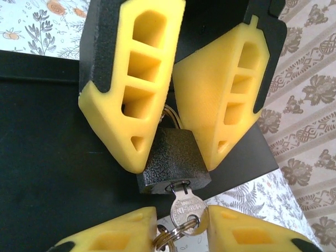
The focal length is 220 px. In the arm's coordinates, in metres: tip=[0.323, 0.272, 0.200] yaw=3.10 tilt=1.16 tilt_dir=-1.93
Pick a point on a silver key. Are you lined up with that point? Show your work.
Silver key: pixel (187, 210)
Spot straight below the gripper: (181, 215)
Offset right in the image: about -0.004 m
Offset up in the image: about 0.000 m
Image right, in the arm's axes = (cos(yaw), sin(yaw)) = (cos(3.10), sin(3.10)) = (-0.999, 0.042)
Image up, in the arm's axes = (-sin(yaw), cos(yaw)) = (-0.042, -0.999)
Move = offset right * image right + offset up * image up = -0.004 * (-0.999, 0.042) + 0.000 * (-0.042, -0.999) = (0.004, 0.000) m
Target = tip + move = (0.323, 0.272) + (0.004, 0.000) = (0.327, 0.272) m
Distance to move = sqrt(0.004^2 + 0.000^2) = 0.004 m
Lined up (within 0.02 m)? 0.004 < 0.02, so yes
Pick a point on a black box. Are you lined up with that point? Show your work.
Black box: pixel (43, 138)
Spot straight below the gripper: (181, 215)
Offset right in the image: about -0.059 m
Offset up in the image: about 0.027 m
Image right, in the arm's axes = (cos(yaw), sin(yaw)) = (cos(3.10), sin(3.10)) = (-0.999, 0.042)
Image up, in the arm's axes = (-sin(yaw), cos(yaw)) = (-0.042, -0.999)
Move = offset right * image right + offset up * image up = -0.059 * (-0.999, 0.042) + 0.027 * (-0.042, -0.999) = (0.058, -0.029) m
Target = tip + move = (0.323, 0.272) + (0.058, -0.029) = (0.381, 0.243) m
Distance to move = sqrt(0.058^2 + (-0.029)^2) = 0.065 m
Lined up (within 0.02 m)? 0.065 >= 0.02, so no
